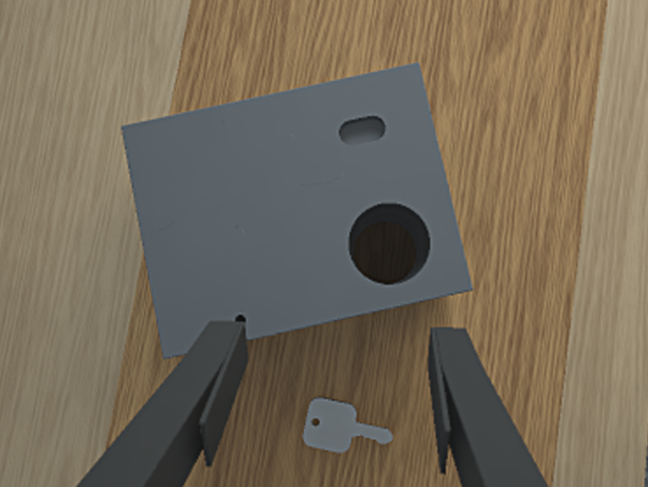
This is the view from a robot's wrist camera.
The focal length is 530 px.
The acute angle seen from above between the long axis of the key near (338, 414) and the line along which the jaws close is 10 deg.
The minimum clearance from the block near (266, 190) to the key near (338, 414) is 38 mm.
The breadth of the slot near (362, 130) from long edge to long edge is 10 mm.
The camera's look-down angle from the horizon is 83 deg.
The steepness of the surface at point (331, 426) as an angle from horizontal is 0 deg.
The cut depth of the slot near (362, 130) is 5 mm.
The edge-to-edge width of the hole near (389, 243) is 33 mm.
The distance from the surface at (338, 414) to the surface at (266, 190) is 121 mm.
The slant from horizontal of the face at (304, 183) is 0 deg.
